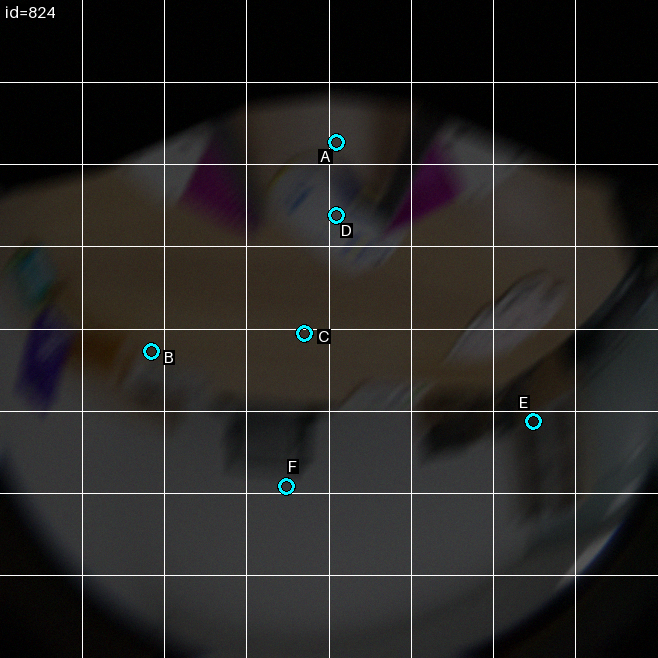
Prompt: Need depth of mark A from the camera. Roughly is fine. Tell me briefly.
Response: Mark A sits about 15 cm away.

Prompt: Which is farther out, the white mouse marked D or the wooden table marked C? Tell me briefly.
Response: The wooden table is further.

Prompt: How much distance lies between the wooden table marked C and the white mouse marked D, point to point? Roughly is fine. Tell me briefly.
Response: Looks like 21 cm.

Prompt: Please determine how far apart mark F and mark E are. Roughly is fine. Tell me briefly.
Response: About 222 cm apart.

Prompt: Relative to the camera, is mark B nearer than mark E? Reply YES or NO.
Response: YES.

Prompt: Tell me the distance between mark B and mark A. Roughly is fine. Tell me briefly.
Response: Just about 45 cm.

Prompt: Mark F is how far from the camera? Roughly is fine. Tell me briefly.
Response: Close to 141 cm.

